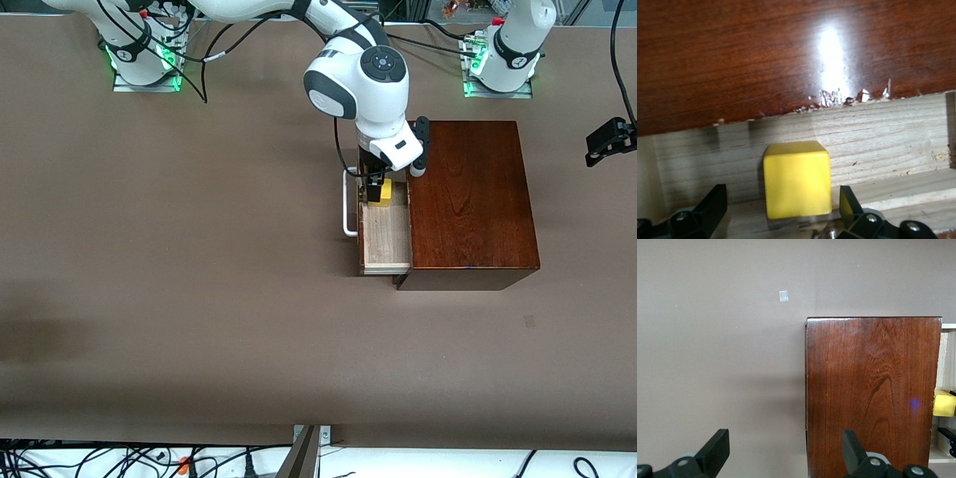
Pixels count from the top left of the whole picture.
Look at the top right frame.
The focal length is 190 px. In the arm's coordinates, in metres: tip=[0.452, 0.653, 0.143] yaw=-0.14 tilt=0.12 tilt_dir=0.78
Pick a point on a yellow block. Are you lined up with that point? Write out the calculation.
Yellow block: at (797, 178)
Going straight down, the gripper lands at: (785, 190)
Gap right in the image ≈ 0.009 m
Gap up in the image ≈ 0.015 m
Image right, in the arm's axes = (cos(yaw), sin(yaw)) = (cos(-0.14), sin(-0.14)) = (0.990, -0.140)
Image up, in the arm's axes = (-sin(yaw), cos(yaw)) = (0.140, 0.990)
Move = gap right × image right + gap up × image up = 0.009 × (0.990, -0.140) + 0.015 × (0.140, 0.990) = (0.011, 0.014) m
New position = tip + move = (0.452, 0.653) + (0.011, 0.014) = (0.463, 0.667) m
Length of the move = √(0.011² + 0.014²) = 0.018 m
Lined up (within 0.02 m)? 0.018 < 0.02, so yes
